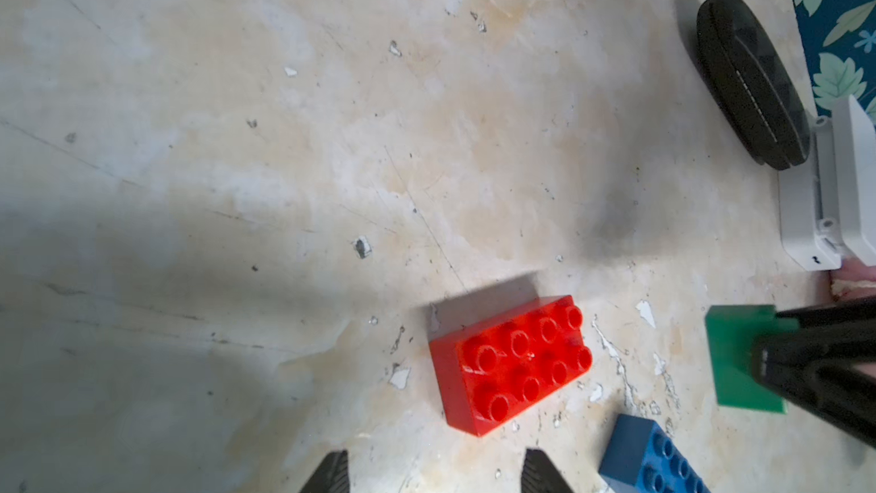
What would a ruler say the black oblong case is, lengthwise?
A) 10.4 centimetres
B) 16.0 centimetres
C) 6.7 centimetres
B) 16.0 centimetres

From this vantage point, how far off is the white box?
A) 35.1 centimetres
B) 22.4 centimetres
A) 35.1 centimetres

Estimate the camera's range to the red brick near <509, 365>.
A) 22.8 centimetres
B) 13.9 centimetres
B) 13.9 centimetres

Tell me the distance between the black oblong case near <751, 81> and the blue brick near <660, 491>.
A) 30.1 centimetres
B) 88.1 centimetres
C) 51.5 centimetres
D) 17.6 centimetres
A) 30.1 centimetres

